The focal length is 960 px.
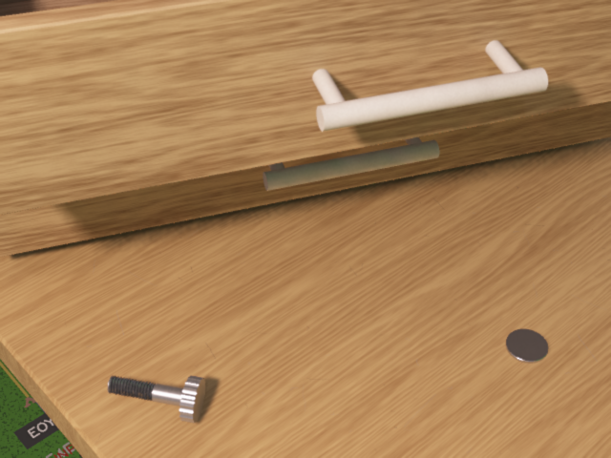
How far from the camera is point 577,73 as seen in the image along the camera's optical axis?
483mm

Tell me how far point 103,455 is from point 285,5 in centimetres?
24.6

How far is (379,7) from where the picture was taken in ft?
1.377

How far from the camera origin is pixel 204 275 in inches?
22.98

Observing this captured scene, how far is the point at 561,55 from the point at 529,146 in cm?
17.6

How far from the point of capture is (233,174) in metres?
0.581

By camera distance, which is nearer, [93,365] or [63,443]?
[93,365]

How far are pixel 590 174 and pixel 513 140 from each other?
0.217 ft

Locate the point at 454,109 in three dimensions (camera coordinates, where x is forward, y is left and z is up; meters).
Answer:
(0.474, -0.074, 0.059)

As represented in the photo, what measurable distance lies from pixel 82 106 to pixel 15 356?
191 millimetres

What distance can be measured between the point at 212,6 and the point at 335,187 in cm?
23.7

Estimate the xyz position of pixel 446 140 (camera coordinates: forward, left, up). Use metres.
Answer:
(0.617, -0.090, 0.057)

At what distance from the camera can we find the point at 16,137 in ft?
1.339

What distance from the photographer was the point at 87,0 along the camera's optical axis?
56.6cm

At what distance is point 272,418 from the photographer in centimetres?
50.9

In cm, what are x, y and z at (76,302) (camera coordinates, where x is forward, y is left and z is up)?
(56.6, 13.5, -4.4)

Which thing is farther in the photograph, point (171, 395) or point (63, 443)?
point (63, 443)

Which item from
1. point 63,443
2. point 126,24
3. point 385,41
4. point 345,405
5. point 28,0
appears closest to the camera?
point 126,24

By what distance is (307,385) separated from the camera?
52.5 centimetres

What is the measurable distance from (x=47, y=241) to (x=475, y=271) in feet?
0.851

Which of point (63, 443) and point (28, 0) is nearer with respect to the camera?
point (28, 0)

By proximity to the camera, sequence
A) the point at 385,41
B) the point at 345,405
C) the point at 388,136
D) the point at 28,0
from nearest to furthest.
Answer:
the point at 385,41 → the point at 388,136 → the point at 345,405 → the point at 28,0

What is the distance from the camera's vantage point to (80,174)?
431 mm
